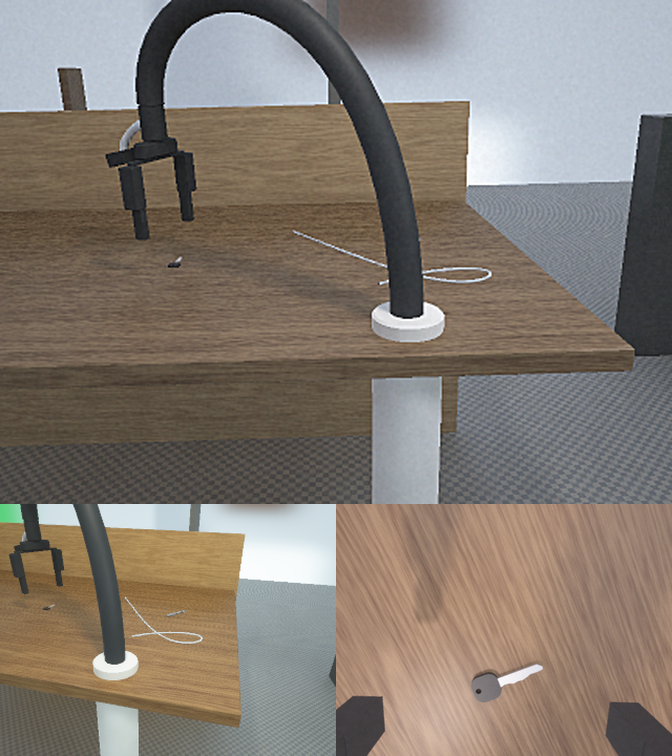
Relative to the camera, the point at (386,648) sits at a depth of 173 mm.
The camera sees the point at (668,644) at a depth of 183 mm.
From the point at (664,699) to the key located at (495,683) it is 127 mm.
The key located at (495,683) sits 178 mm from the camera.
